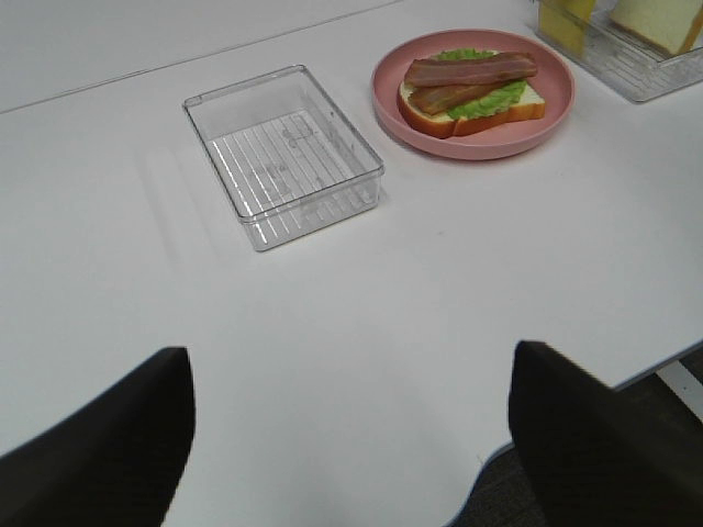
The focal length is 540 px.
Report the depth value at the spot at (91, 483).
75 mm
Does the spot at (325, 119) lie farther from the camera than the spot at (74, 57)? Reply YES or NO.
NO
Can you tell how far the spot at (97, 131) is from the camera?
597 mm
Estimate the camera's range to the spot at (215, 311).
434 mm
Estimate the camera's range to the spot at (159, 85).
651 mm
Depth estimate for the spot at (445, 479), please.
341 mm
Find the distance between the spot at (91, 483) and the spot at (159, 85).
644 mm
